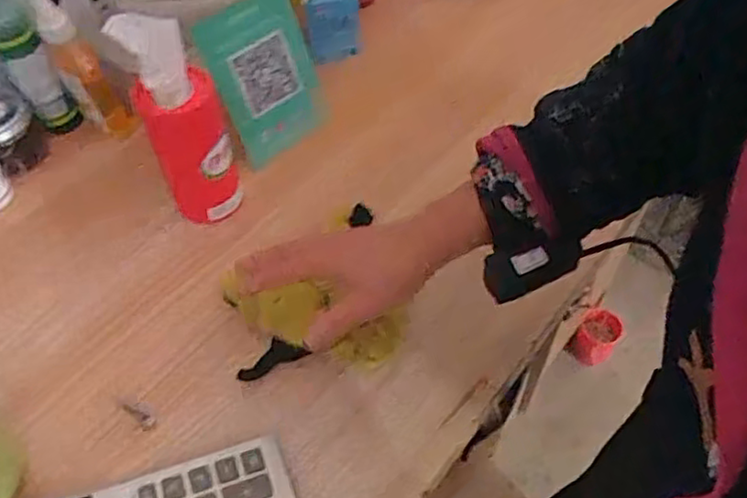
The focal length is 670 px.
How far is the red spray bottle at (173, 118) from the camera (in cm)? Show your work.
Edges: (134, 13), (223, 219)
Actual span ≈ 20.8 cm
Span in the image = √((223 − 134)² + (219 − 13)²) = 224 px
Depth = focal length × actual span / span in the image = 670 × 20.8 / 224 = 62.2 cm
